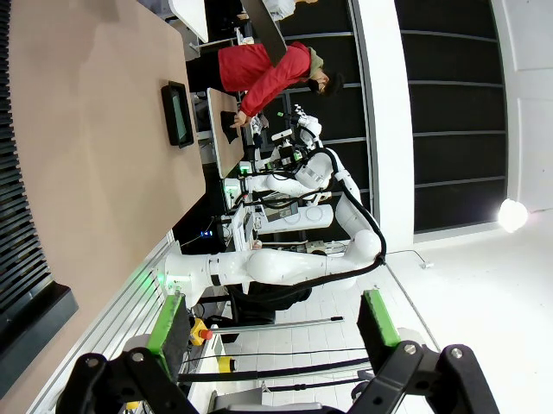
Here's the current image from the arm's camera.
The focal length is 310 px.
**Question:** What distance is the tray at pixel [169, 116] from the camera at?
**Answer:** 0.78 m

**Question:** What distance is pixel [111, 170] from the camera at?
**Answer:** 0.50 m

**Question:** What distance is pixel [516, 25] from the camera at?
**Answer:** 3.33 m

